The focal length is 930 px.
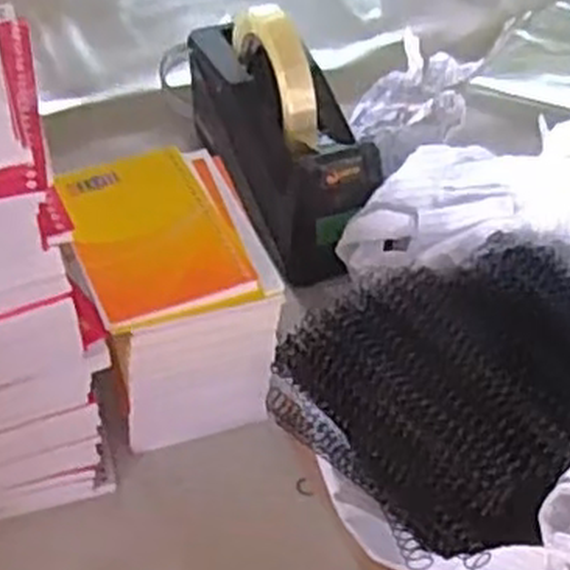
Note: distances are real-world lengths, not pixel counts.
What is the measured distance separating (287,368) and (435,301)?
90 mm

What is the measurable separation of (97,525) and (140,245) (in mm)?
152

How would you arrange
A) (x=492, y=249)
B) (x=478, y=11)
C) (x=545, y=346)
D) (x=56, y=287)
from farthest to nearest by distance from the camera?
(x=478, y=11) → (x=492, y=249) → (x=545, y=346) → (x=56, y=287)

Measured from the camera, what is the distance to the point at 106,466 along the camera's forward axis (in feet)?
1.684

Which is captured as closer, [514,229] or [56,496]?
[56,496]

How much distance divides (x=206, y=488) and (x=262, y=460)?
3.6 centimetres

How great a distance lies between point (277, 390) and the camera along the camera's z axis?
524 mm

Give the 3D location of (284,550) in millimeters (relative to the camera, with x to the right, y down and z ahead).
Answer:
(-1, 137, 474)

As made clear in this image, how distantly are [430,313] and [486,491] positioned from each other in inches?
4.43

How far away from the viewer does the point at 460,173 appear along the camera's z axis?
0.557 metres

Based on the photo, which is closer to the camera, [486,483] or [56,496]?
[486,483]

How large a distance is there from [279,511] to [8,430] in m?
0.145

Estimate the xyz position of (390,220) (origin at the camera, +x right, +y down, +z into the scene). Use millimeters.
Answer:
(65, -40, 578)

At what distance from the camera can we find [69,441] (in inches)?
19.00

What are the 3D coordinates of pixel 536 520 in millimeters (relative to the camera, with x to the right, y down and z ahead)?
(118, 110, 425)

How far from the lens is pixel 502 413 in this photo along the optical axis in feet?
1.515

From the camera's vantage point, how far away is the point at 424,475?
0.446 m

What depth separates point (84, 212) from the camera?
1.736 feet

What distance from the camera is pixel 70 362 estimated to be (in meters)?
0.452

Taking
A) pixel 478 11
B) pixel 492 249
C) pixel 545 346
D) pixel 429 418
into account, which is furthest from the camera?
pixel 478 11

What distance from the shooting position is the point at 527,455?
445mm

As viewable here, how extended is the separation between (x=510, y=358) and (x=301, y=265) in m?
0.162

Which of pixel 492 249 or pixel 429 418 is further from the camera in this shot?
pixel 492 249
